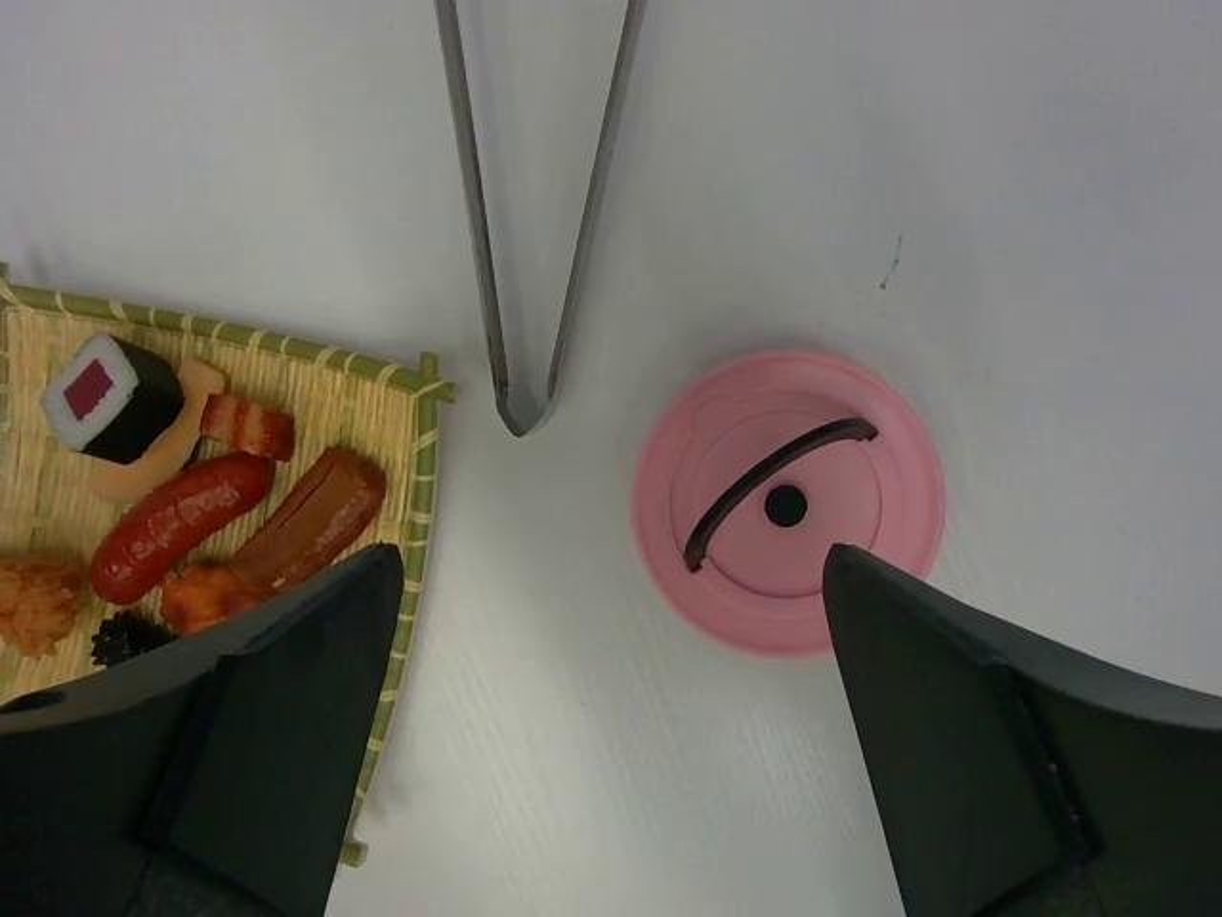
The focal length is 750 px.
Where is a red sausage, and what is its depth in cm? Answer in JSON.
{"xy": [222, 488], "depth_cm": 31.0}
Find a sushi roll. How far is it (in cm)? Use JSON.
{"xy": [117, 396], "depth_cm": 29.5}
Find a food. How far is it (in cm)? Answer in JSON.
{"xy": [117, 482], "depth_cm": 32.5}
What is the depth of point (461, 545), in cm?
32.6
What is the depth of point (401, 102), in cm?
32.3
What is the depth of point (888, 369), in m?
0.31
